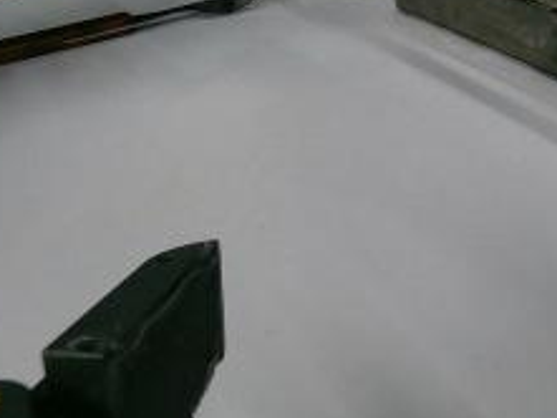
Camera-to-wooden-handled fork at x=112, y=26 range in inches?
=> 14.3 inches.
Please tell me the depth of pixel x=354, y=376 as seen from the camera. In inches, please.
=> 6.3 inches.
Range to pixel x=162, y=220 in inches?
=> 9.3 inches.
